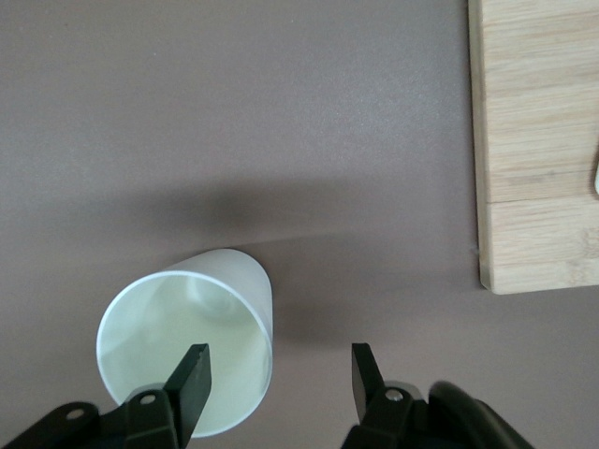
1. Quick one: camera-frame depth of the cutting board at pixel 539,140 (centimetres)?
19.4
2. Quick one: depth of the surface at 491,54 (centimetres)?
18.8
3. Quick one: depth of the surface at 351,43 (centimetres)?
20.2
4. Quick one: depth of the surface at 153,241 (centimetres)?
22.6
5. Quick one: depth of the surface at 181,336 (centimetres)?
20.6
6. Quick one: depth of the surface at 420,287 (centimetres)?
22.7
